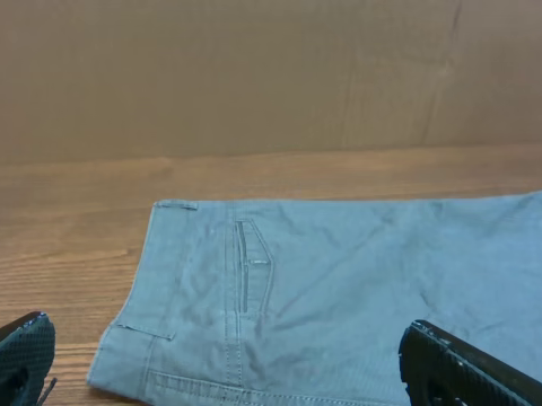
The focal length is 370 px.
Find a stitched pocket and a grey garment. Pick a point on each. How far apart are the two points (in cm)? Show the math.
Stitched pocket: pixel (255, 265), depth ≈ 33.5 cm
Grey garment: pixel (286, 287), depth ≈ 30.9 cm
Offset across the image ≈ 2.8 cm
Depth offset = 33.5 − 30.9 = 2.6 cm
Straight-line distance = √(offset across the image² + depth offset²) = √(2.8² + 2.6²) = 3.8 cm
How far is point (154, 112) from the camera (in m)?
0.568
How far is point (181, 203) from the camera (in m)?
0.407
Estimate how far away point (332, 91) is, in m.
0.568
